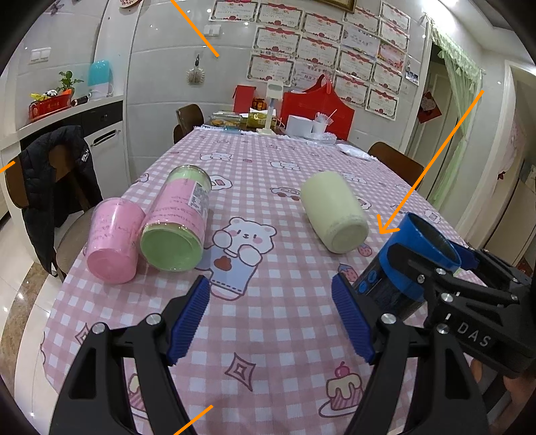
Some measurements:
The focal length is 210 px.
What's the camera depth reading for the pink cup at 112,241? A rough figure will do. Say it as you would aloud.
One hundred forty-four millimetres.
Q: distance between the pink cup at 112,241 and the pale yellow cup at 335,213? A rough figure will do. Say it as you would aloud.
Two hundred thirty-nine millimetres.
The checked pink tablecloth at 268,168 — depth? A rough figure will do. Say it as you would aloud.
Four hundred seventy-six millimetres.
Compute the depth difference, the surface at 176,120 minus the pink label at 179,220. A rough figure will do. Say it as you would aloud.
Nine hundred sixty-six millimetres.
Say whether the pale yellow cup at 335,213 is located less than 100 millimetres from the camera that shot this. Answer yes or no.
No.
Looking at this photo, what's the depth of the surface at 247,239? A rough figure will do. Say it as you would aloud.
Two hundred sixty-two millimetres.
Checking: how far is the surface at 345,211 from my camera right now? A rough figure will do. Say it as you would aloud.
Two hundred thirty-five millimetres.
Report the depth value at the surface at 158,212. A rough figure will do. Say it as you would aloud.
One hundred seventy millimetres.
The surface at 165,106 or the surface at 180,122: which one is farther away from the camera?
The surface at 165,106.
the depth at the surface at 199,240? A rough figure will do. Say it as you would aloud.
One hundred seventy-nine millimetres.
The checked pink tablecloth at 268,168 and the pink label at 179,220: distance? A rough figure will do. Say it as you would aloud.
Three hundred forty-two millimetres.
